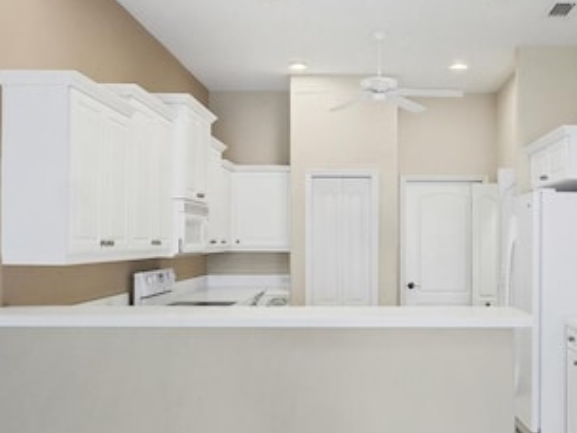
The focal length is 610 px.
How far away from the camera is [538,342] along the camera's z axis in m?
4.14

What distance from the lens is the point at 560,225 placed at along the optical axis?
4108 mm

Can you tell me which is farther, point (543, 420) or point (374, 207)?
point (374, 207)

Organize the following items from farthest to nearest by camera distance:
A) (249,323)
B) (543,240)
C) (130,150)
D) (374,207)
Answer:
(374,207)
(543,240)
(130,150)
(249,323)

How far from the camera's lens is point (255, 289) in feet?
21.3

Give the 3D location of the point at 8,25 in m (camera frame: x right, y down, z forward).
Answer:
(-1.30, -0.90, 3.08)

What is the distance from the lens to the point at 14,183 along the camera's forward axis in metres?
2.91

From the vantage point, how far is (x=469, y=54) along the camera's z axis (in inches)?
203

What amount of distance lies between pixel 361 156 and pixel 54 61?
3186 mm

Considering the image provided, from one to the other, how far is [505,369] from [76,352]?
193cm

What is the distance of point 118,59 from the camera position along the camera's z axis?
14.2 feet

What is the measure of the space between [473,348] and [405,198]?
396 cm

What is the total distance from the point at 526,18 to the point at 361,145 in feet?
6.85

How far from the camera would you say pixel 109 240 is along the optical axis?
10.5 ft

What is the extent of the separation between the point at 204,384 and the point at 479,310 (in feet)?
4.25

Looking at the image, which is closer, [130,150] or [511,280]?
[130,150]

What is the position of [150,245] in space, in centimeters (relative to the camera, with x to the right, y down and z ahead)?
(-80, 18, 376)

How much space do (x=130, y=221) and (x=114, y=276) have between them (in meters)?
0.93

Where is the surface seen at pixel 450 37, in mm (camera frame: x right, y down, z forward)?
(1299, -1423, 4738)

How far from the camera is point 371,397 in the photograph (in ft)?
8.82

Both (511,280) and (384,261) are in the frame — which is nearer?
(511,280)

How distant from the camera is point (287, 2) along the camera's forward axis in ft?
13.8

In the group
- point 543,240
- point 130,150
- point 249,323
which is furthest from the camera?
point 543,240
